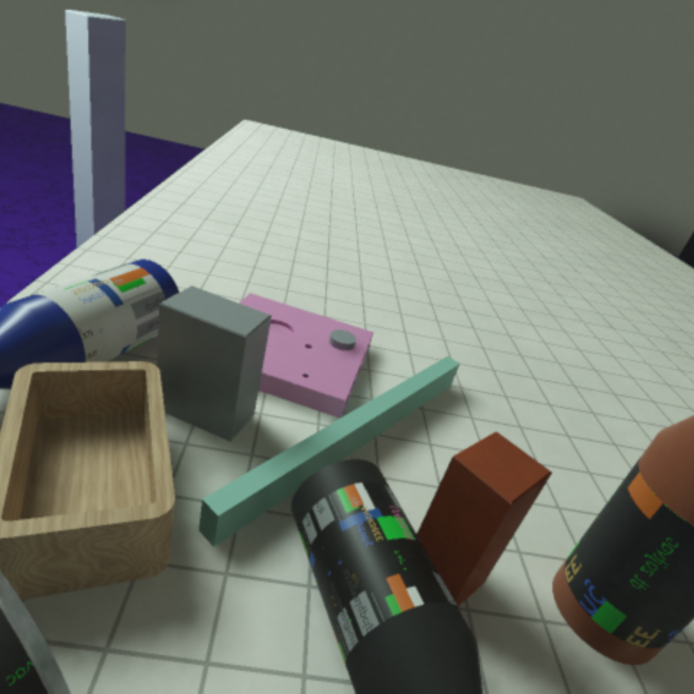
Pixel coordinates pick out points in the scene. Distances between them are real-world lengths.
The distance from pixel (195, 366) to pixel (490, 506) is 6.8in.
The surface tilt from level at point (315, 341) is 1°.
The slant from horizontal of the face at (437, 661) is 27°.
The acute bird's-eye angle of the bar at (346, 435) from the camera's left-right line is 50°.
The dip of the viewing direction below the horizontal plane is 30°.
